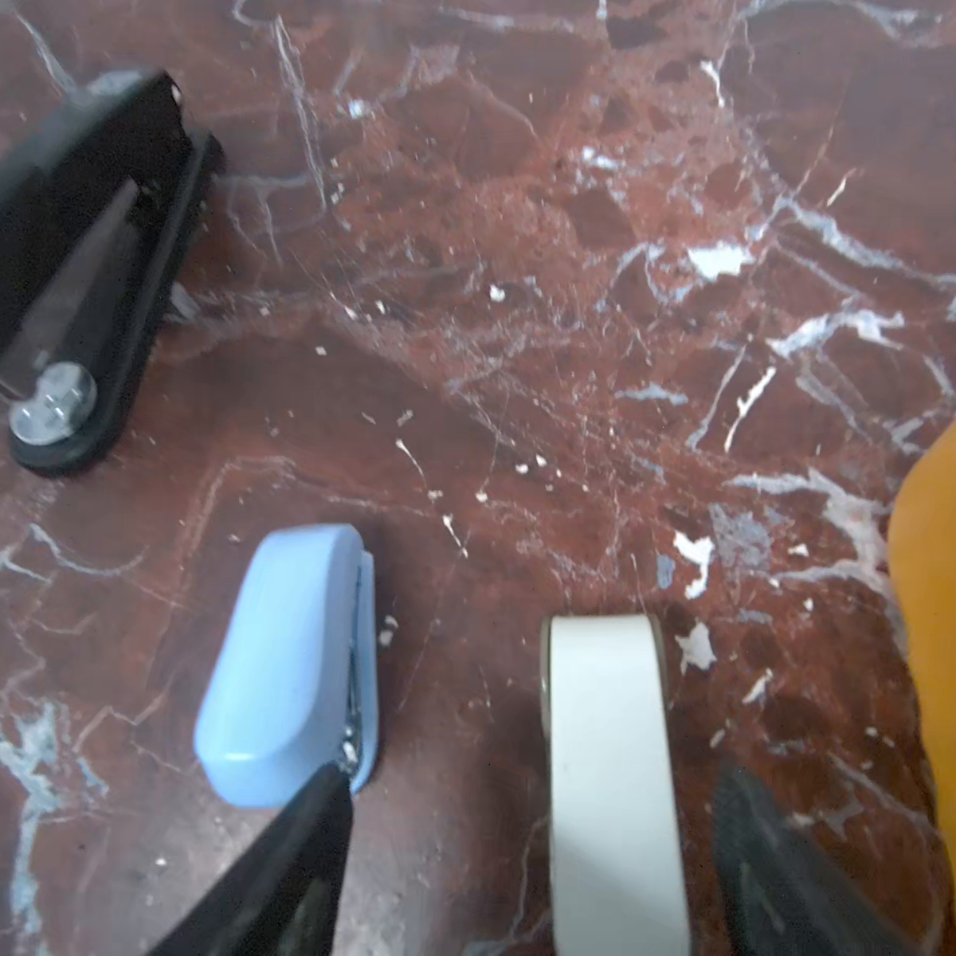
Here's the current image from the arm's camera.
gripper cam: up or down to line up with the black stapler @ [20, 273]?
up
Along the approach direction, how far must the gripper still advance to reach the black stapler @ [20, 273]? Use centimetres.
approx. 10.3 centimeters
Measure the sideways offset of the black stapler @ [20, 273] from the jaws. Use centimetres.
14.3 centimeters left
